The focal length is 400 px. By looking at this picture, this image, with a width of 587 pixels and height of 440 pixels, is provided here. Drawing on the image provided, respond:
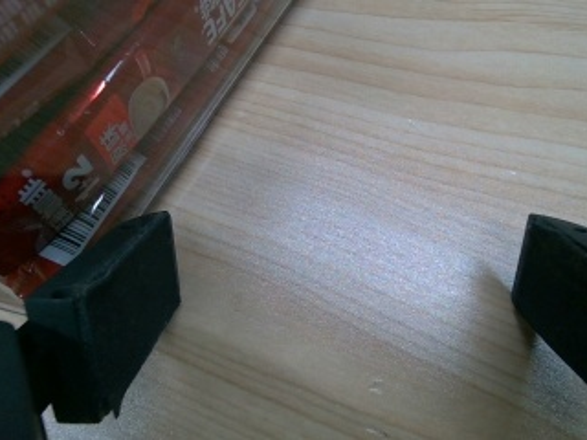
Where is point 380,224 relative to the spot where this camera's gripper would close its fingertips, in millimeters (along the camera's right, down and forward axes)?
(11, -5, 1)

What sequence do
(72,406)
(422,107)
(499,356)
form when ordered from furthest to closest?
(422,107) > (499,356) > (72,406)

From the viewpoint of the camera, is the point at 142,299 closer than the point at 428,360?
Yes

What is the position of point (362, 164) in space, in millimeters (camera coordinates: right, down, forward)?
(21, -17, 122)

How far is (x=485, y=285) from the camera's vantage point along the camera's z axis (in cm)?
10.4

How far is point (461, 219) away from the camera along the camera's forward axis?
11.2 centimetres

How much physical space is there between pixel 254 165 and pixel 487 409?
9.1 cm

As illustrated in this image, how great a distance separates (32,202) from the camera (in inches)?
3.35

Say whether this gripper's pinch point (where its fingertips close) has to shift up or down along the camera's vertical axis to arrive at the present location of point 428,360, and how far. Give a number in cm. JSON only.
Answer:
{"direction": "down", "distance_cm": 2.8}

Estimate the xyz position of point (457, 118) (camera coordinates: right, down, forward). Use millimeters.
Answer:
(53, -33, 127)

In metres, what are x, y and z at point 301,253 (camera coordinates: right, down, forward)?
(0.002, 0.009, 0.111)

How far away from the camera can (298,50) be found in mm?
145

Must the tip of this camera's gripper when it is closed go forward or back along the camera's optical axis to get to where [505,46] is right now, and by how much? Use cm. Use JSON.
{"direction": "forward", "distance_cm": 2.7}

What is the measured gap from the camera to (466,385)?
3.69 inches

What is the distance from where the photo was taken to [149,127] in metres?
0.109

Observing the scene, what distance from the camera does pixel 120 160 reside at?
10.3 centimetres

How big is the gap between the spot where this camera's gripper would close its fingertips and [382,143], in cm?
3.6

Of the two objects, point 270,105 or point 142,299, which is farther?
point 270,105

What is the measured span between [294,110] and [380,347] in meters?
0.079

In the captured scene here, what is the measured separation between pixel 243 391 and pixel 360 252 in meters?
0.047

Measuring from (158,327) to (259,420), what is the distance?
34mm

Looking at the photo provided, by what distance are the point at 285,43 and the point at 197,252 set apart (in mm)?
85

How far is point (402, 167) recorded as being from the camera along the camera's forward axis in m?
0.121

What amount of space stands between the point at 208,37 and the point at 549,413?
133 mm

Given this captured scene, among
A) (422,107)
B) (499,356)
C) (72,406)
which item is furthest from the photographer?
(422,107)

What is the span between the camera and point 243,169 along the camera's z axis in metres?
0.124

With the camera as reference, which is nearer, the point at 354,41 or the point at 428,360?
the point at 428,360
